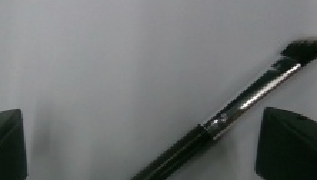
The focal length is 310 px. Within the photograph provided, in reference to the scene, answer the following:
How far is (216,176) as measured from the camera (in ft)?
0.378

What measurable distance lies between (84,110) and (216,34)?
0.058m

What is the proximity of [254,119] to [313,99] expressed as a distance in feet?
0.077

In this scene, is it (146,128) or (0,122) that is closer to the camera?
(0,122)

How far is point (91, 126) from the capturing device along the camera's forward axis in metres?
0.111

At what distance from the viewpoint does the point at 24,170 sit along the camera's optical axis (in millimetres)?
100

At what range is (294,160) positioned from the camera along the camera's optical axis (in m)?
0.082

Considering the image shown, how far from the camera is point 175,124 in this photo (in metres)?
0.116

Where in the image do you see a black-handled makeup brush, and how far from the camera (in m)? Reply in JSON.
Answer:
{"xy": [152, 177], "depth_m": 0.109}

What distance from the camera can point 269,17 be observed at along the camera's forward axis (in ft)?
0.418

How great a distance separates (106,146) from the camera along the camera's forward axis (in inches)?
4.37

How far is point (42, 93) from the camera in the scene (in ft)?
0.361

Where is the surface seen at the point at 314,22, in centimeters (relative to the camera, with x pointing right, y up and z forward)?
(5.9, 2.6, 13.0)

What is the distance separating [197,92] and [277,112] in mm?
33

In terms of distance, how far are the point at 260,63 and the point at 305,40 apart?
1.9cm

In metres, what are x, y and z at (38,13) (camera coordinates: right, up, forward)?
(-0.046, 0.029, 0.115)

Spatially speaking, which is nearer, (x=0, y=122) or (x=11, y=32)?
(x=0, y=122)
